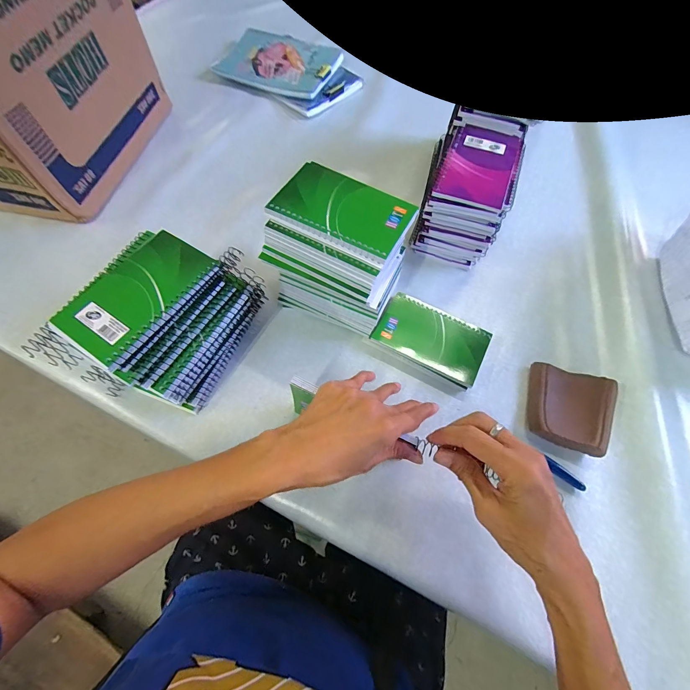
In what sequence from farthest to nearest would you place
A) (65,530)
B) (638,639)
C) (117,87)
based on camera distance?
1. (117,87)
2. (638,639)
3. (65,530)

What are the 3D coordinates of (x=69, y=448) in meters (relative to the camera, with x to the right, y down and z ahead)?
(-1.013, 0.380, 1.232)

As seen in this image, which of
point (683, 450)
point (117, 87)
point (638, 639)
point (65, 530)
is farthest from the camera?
point (117, 87)

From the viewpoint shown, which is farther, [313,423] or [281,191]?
[281,191]

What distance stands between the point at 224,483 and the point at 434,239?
39.2 cm

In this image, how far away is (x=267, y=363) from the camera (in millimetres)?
406

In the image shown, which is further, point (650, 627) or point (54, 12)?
point (54, 12)

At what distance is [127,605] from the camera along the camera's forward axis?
0.968 meters

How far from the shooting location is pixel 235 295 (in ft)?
1.173

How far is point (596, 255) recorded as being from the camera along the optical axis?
1.602ft

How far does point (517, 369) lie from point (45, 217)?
690 mm

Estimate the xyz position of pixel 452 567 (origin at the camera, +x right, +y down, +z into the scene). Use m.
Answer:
(0.102, 0.211, 0.318)

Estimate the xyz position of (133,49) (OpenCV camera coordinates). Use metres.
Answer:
(-0.321, -0.448, 0.508)

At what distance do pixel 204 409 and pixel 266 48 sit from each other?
0.735 meters

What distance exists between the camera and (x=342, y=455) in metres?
0.254

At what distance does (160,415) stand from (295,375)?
0.156 metres

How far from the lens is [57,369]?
31.7cm

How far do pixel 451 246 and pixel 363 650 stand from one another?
49.9 cm

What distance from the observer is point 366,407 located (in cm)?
27.3

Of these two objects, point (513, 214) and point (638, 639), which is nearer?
point (638, 639)

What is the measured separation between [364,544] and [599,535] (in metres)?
0.238

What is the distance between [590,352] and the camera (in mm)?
416

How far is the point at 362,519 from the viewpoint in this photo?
335mm
